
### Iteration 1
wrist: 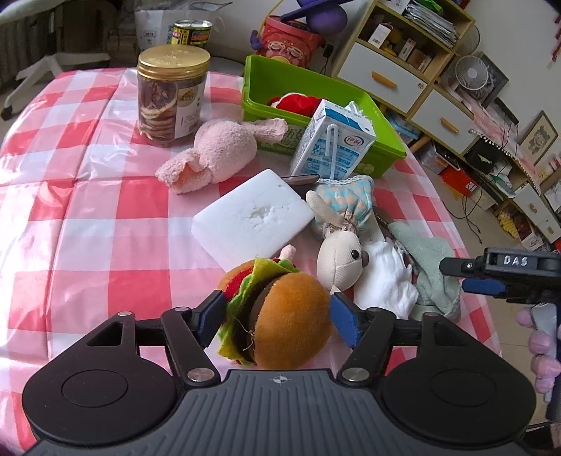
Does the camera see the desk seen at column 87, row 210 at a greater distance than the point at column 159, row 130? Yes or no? no

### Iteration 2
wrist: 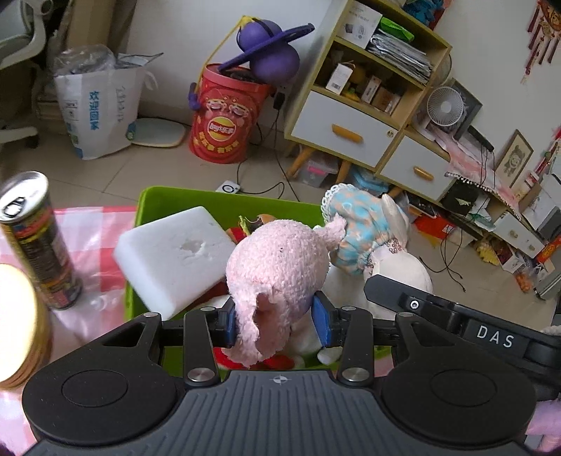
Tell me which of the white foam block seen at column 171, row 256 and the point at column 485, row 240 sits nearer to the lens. the white foam block seen at column 171, row 256

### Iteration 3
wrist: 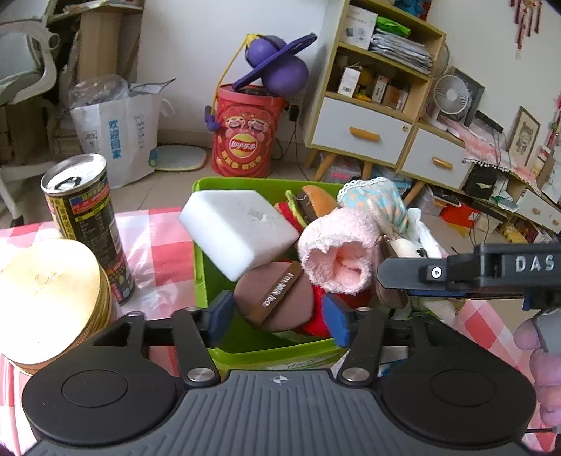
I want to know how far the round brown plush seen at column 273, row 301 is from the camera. 6.1 inches
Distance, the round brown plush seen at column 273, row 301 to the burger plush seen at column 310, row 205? 5.2 inches
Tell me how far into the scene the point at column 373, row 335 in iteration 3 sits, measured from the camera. 3.2 inches
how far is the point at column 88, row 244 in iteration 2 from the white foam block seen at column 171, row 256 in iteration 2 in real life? 6.1 inches
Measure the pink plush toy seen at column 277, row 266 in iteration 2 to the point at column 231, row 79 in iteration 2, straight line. 32.6 inches
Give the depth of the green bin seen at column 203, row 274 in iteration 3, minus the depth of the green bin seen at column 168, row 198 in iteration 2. -3.5 inches
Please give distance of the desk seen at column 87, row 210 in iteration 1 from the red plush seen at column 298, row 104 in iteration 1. 10.6 inches
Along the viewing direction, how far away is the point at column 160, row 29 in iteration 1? 27.8 inches
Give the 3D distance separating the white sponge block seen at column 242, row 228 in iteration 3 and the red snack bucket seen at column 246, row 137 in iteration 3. 31.8 inches
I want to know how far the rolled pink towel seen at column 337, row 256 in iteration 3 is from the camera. 6.2 inches
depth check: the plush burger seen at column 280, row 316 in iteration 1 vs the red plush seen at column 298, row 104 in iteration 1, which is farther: the red plush
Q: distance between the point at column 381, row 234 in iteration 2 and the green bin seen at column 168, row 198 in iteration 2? 8.6 inches
